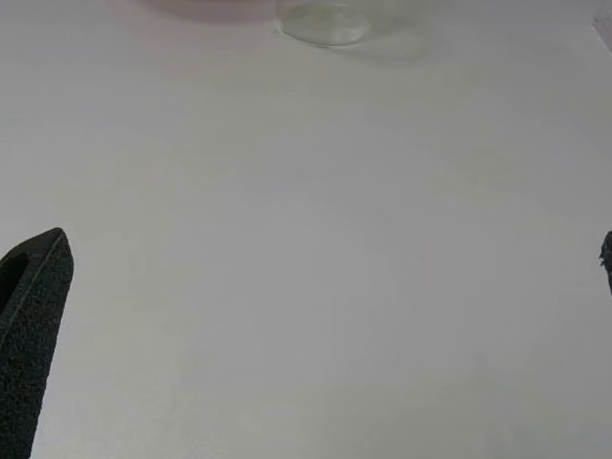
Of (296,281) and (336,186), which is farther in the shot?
(336,186)

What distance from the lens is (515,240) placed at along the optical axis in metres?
0.33

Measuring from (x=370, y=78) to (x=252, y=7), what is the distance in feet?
0.42

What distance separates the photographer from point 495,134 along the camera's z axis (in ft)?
1.31

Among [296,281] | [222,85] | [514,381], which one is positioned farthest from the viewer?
[222,85]

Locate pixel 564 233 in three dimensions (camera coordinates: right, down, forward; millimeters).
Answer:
(127, 2, 335)

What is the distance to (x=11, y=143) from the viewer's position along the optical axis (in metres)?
0.36

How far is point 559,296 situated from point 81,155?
24.8 cm

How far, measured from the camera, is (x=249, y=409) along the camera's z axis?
9.64 inches

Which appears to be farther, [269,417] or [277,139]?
[277,139]

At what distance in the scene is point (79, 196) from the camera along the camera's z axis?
1.093 feet

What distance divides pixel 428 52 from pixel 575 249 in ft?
0.67

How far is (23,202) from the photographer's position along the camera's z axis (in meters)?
0.33

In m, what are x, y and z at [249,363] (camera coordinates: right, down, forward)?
(-0.022, 0.052, 0.261)

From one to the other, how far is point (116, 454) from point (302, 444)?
0.212 feet

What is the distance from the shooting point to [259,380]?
0.837ft

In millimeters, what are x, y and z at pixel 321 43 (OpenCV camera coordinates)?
(10, -128, 476)

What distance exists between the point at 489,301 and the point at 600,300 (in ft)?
0.17

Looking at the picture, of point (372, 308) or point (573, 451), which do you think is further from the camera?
point (372, 308)

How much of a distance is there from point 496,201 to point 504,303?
0.07 metres

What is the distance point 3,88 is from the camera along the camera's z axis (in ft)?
1.33

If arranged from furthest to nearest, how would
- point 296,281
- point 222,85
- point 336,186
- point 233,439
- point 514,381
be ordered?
1. point 222,85
2. point 336,186
3. point 296,281
4. point 514,381
5. point 233,439

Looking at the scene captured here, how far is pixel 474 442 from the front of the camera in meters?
0.24
